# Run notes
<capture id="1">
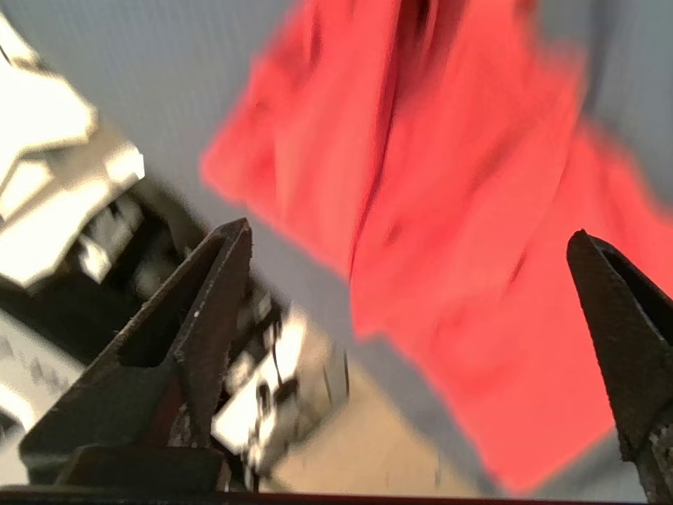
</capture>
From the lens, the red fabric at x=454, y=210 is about 9.0 inches away.
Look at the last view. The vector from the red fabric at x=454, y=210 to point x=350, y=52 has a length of 3.6 inches.
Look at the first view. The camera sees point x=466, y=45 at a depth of 8.4 inches.
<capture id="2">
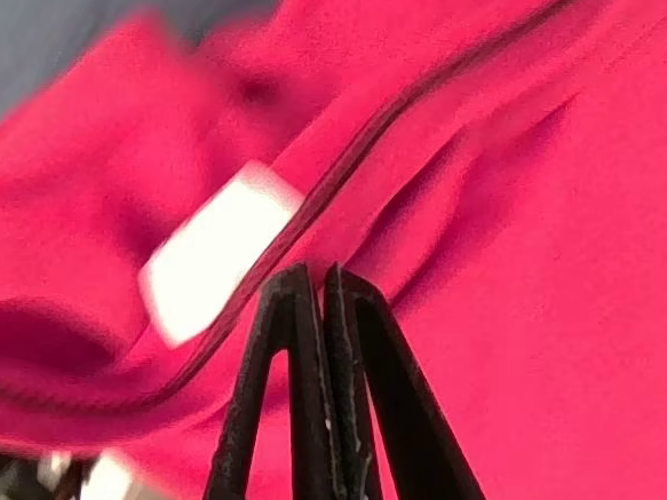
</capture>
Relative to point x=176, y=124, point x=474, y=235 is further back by 0.9 inches.
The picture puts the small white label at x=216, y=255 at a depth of 5.3 inches.
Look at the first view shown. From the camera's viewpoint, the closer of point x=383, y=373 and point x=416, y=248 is point x=416, y=248.
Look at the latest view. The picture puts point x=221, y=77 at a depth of 5.4 inches.
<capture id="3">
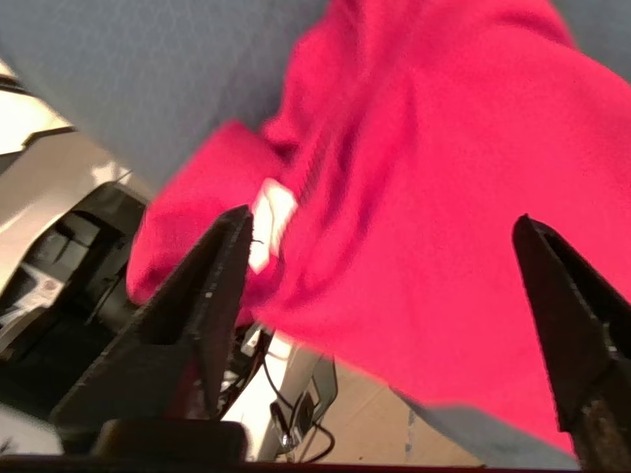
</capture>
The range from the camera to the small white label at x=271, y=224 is 6.1 inches.
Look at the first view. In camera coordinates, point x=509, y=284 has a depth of 9.1 inches.
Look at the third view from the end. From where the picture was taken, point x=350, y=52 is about 8.1 inches away.
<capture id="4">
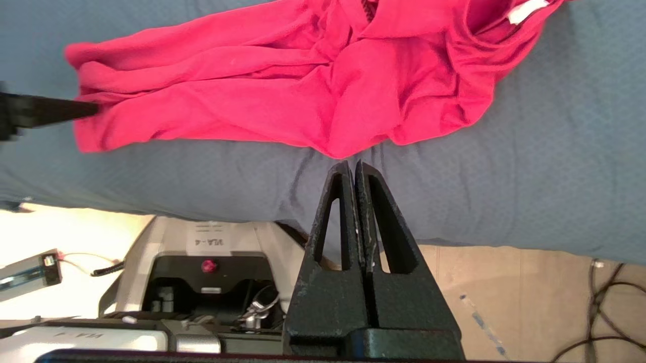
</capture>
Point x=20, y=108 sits 10.7 inches from the camera.
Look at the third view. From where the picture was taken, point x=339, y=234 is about 6.3 inches away.
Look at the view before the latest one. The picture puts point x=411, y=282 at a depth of 6.9 inches.
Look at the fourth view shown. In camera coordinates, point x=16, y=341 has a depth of 14.6 inches.
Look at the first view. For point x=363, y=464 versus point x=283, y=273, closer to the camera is point x=283, y=273.
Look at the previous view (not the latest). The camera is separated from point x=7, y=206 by 20.5 inches.
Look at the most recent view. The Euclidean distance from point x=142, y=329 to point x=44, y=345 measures 3.7 inches.
